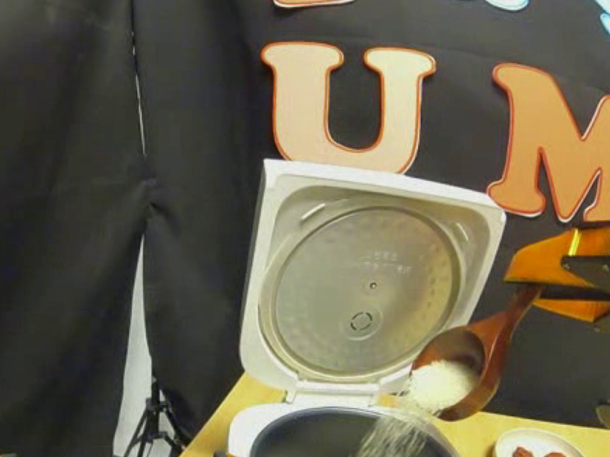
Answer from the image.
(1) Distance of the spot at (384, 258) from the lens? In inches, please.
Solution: 16.1
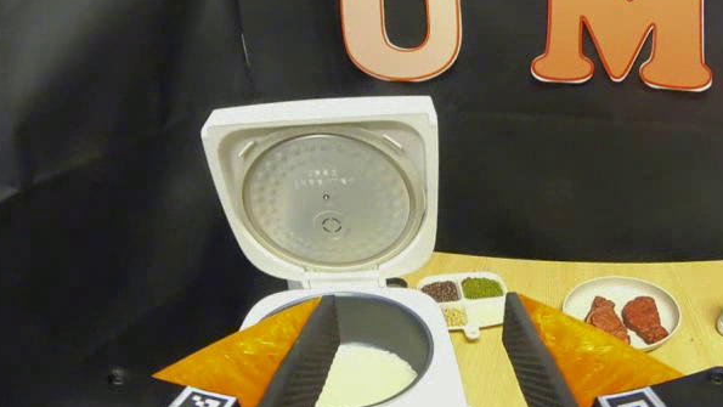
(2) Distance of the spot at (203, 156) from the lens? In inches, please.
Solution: 34.5
